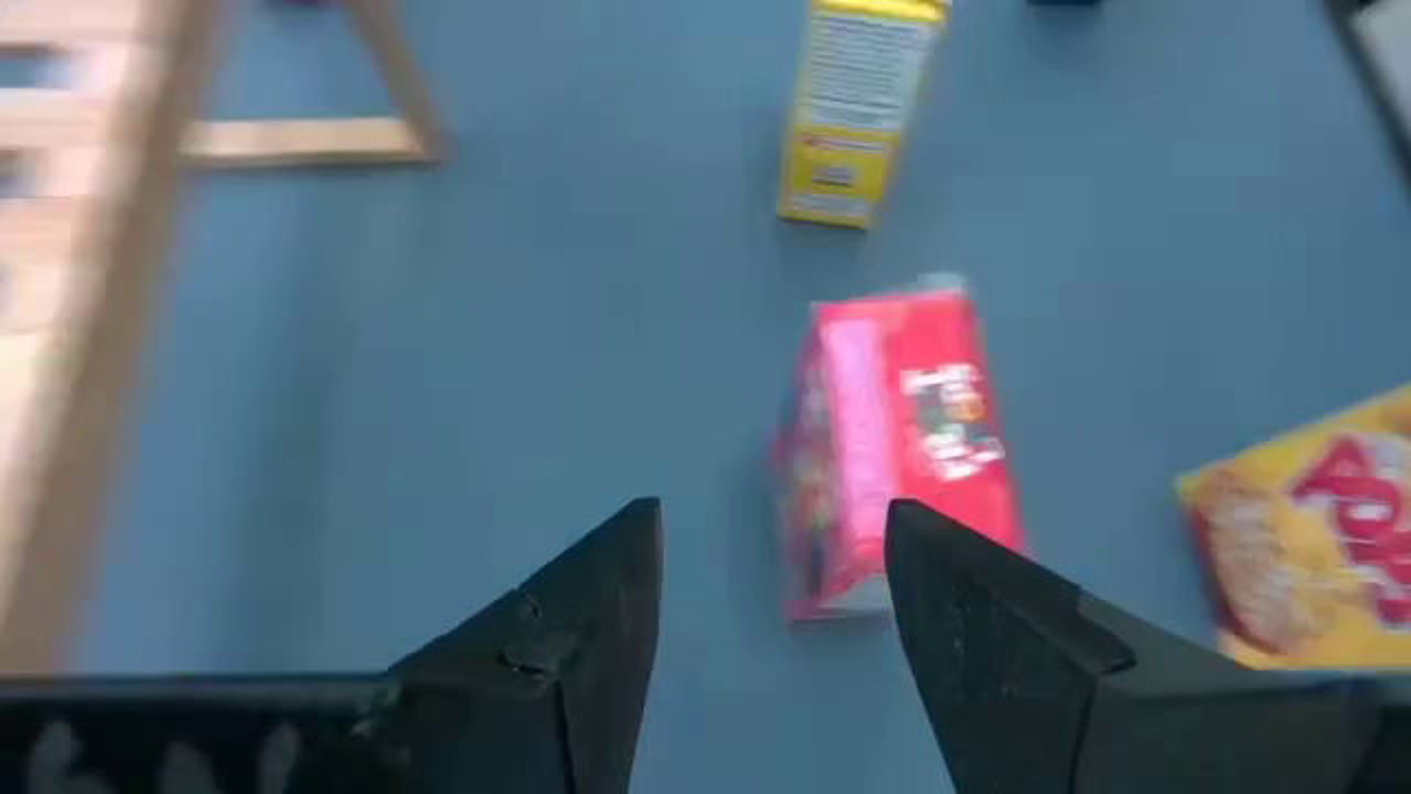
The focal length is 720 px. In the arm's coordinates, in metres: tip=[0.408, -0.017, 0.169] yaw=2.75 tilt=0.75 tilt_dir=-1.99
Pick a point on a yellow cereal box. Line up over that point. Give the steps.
Yellow cereal box: at (1295, 508)
Where the gripper would land: (730, 630)
Offset right in the image ~ 0.183 m
Offset up in the image ~ 0.032 m
Image right, in the arm's axes = (cos(yaw), sin(yaw)) = (cos(2.75), sin(2.75)) = (-0.924, 0.382)
Image up, in the arm's axes = (-sin(yaw), cos(yaw)) = (-0.382, -0.924)
Move = offset right * image right + offset up * image up = 0.183 * (-0.924, 0.382) + 0.032 * (-0.382, -0.924) = (-0.181, 0.040) m
New position = tip + move = (0.408, -0.017) + (-0.181, 0.040) = (0.227, 0.023) m
Length of the move = sqrt((-0.181)**2 + 0.040**2) = 0.185 m
Lined up before the move (within 0.02 m)? 0.185 >= 0.02, so no
